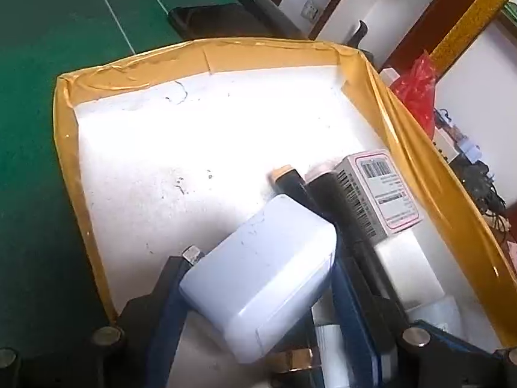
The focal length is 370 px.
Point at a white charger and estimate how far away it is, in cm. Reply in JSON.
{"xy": [263, 277], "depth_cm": 10.4}
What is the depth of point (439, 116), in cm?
102.3
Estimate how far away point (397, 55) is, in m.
1.031
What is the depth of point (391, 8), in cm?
106.9
